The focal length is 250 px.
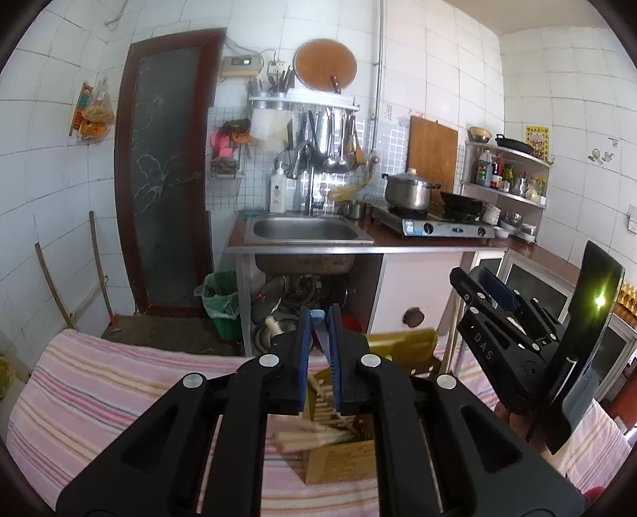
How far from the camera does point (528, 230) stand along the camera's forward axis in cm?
131.0

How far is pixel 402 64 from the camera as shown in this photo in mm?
1180

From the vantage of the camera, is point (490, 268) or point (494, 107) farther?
point (494, 107)

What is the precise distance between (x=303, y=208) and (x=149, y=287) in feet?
3.881

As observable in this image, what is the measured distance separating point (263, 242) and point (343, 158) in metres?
0.705

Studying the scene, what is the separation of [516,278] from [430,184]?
2.633 ft

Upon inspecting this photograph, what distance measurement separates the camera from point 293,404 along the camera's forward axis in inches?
2.46

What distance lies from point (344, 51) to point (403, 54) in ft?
1.418

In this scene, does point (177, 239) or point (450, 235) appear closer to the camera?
point (450, 235)

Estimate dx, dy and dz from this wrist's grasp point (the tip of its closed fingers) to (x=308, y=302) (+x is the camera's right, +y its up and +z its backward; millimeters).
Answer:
(-57, -241, -1230)

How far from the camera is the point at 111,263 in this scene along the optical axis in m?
1.235

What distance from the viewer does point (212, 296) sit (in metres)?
1.204

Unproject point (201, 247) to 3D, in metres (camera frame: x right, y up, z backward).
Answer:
(-0.704, 0.034, -1.365)

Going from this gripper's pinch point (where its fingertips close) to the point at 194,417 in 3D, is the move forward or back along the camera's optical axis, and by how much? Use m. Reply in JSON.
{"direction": "back", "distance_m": 0.082}

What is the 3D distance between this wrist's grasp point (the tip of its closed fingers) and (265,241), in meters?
0.792

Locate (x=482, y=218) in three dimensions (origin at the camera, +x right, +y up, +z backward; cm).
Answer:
(129.2, 27.3, -161.4)

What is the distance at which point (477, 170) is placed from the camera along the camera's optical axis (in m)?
1.460

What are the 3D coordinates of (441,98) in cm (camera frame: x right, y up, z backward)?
(86.2, 108.8, -131.7)

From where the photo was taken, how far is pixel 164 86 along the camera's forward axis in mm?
958

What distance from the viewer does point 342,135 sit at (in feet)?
4.107

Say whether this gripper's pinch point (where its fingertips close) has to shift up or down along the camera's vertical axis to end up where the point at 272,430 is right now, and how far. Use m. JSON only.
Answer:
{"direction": "down", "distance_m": 0.185}

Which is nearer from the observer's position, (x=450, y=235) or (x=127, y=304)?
(x=450, y=235)

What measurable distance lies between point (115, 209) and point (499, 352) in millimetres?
1757

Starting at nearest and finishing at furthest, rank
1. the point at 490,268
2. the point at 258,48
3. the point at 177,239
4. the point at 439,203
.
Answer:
the point at 258,48 < the point at 490,268 < the point at 177,239 < the point at 439,203

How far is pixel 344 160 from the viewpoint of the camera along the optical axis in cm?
127.4

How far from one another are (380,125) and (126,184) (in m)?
1.596

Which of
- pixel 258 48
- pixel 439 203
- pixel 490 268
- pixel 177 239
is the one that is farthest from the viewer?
pixel 439 203
